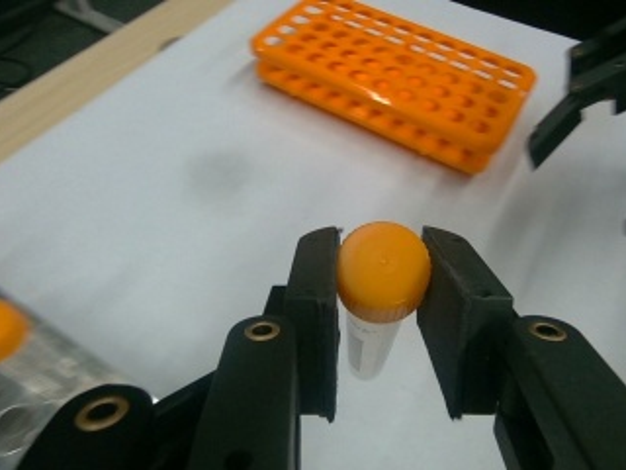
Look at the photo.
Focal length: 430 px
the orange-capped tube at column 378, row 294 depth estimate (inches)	3.5
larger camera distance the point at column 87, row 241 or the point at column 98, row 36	point at column 98, row 36
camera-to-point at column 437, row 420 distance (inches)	10.0
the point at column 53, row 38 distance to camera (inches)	61.8
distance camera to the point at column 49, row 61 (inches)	58.9
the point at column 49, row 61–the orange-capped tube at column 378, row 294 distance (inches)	70.0
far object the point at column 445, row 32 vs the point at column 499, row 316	point at column 445, row 32
